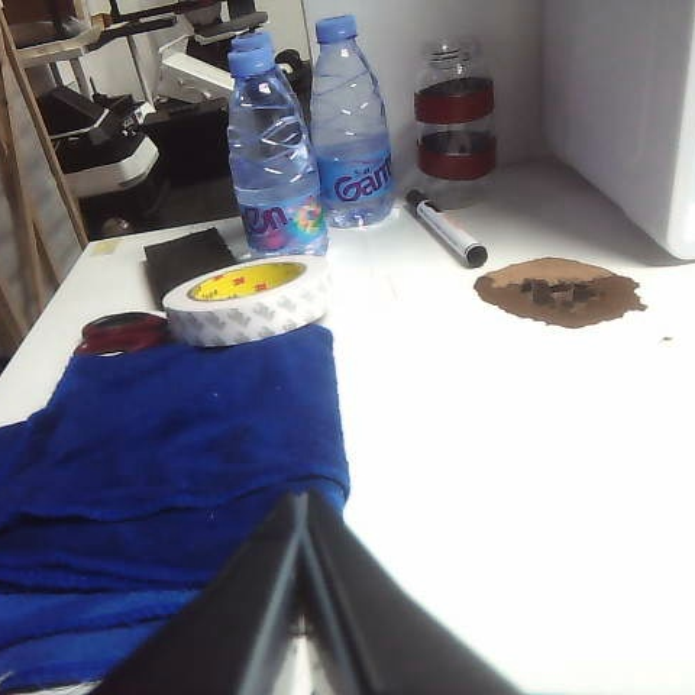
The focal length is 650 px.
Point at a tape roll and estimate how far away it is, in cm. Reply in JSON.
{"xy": [252, 300], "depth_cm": 41.6}
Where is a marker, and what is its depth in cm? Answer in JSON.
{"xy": [471, 252], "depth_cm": 48.7}
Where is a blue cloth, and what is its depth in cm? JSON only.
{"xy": [89, 510], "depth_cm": 33.2}
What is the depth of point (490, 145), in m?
0.587
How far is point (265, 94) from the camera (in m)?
0.485
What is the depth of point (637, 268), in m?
0.441
